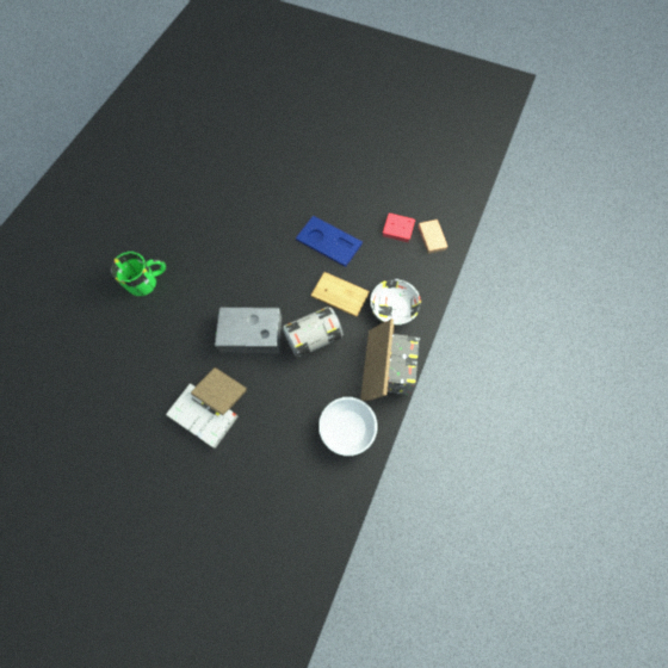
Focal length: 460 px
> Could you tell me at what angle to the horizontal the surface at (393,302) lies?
0°.
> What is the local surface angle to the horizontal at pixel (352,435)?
0°.
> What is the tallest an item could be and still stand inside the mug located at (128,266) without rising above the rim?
0.07 m.
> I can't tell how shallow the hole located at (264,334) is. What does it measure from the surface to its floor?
0.02 m.
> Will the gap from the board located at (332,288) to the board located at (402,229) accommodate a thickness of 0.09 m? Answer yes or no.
Yes.
